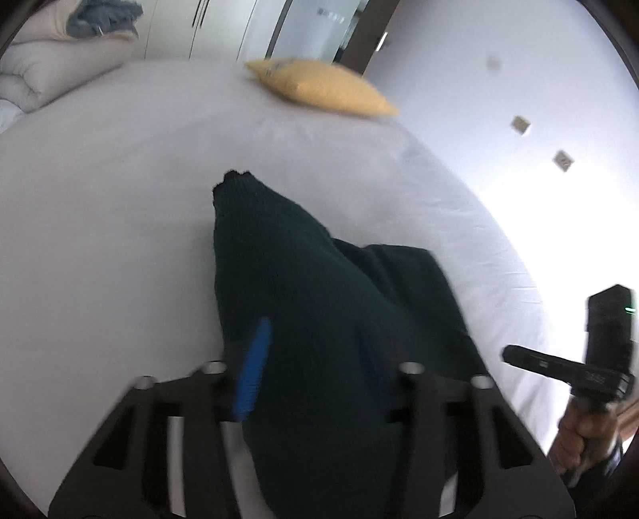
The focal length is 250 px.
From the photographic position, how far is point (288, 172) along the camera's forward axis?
0.35m

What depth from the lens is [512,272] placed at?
1.332 feet

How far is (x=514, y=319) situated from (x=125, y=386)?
1.735ft

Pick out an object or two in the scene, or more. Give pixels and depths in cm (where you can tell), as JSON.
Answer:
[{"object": "white bed", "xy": [120, 200], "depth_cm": 22.0}, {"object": "yellow pillow", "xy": [324, 94], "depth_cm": 52.2}, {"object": "dark green knit garment", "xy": [320, 319]}]

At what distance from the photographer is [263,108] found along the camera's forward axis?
1.649ft

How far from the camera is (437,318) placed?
23.7 centimetres

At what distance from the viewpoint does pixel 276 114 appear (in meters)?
0.49

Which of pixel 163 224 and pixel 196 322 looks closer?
pixel 196 322

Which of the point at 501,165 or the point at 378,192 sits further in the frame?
the point at 501,165

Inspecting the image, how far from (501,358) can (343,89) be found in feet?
2.25

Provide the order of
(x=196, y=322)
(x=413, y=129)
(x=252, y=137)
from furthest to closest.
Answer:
(x=413, y=129) > (x=252, y=137) > (x=196, y=322)

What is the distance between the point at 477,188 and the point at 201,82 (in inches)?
58.07

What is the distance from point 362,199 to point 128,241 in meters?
0.32

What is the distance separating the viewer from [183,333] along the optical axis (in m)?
0.17

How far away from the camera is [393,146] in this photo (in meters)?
0.59

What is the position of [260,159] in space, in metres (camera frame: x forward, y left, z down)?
(0.353, 0.081, -0.152)

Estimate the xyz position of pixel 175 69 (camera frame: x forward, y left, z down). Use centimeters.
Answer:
(61.8, 51.7, -70.9)

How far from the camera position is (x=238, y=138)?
0.38 meters
